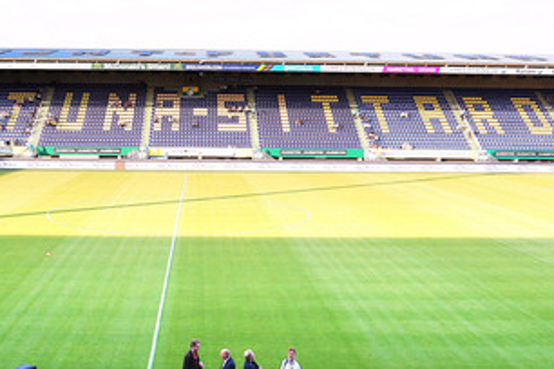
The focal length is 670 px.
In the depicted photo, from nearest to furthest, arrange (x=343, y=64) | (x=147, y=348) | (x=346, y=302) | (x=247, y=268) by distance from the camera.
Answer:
(x=147, y=348)
(x=346, y=302)
(x=247, y=268)
(x=343, y=64)

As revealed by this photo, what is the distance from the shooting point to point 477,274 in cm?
2078

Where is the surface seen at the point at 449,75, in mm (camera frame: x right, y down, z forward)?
(16295, -10559, 66062)

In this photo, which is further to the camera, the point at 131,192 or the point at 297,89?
the point at 297,89

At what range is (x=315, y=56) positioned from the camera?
63391mm

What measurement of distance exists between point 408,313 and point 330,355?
352 cm

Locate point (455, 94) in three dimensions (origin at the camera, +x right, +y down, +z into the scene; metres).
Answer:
(16.68, -8.60, 65.73)

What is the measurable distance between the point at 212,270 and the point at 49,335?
6.76 meters

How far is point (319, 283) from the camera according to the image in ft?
63.4

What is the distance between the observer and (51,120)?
2279 inches

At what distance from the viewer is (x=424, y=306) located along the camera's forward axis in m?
17.4

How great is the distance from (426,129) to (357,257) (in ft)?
132

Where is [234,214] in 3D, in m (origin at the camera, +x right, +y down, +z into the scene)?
(-2.01, 1.34, 30.81)

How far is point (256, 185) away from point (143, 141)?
1763 cm

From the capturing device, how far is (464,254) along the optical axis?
23459mm

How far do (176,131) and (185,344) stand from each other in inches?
1770

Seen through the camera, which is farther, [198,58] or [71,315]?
[198,58]

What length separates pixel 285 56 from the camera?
64238 millimetres

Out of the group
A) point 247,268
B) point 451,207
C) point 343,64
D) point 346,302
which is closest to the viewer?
point 346,302

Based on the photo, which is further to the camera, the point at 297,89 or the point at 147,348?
the point at 297,89

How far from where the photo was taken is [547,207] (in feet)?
115

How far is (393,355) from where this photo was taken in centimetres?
1410

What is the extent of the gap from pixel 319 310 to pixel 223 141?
136 ft
